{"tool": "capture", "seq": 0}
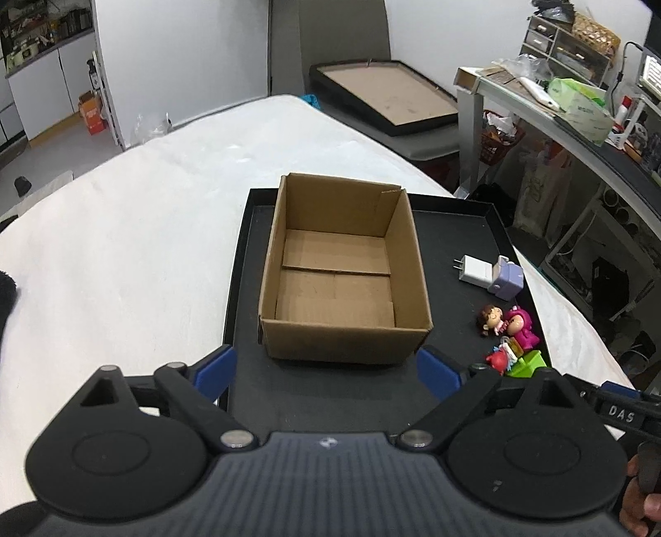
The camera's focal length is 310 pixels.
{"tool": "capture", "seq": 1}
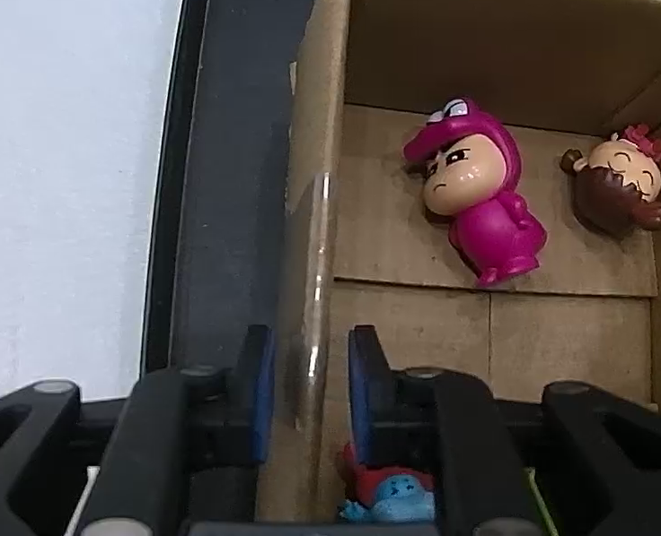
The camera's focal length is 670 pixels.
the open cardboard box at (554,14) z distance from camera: 7 in
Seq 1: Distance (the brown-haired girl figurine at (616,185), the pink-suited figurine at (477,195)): 2 in
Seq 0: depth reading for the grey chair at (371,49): 34 in
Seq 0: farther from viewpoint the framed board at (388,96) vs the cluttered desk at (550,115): The framed board
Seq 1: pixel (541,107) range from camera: 10 in
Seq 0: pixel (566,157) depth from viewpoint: 22 in
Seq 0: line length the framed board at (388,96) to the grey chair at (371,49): 11 in
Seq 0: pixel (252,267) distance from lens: 16 in
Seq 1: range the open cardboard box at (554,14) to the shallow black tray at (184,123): 6 in
